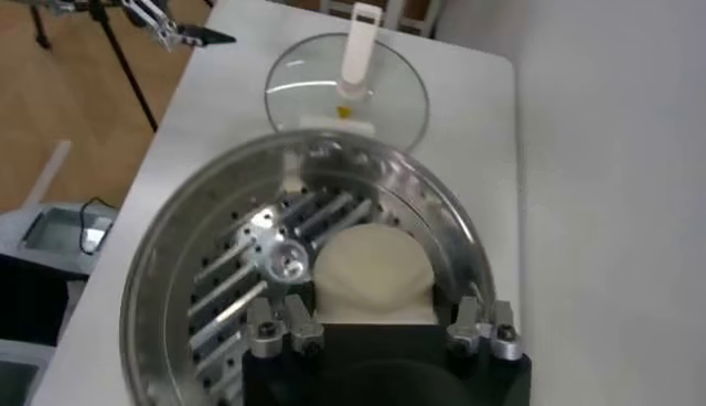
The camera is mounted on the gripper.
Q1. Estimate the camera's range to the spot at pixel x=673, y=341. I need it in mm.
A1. 317 mm

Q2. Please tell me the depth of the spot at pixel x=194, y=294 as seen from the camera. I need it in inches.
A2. 13.4 in

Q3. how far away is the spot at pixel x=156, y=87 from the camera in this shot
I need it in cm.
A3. 148.0 cm

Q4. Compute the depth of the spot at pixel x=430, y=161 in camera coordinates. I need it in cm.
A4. 62.6 cm

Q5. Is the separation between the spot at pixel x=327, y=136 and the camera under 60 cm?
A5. yes

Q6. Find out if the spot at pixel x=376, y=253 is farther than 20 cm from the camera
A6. yes

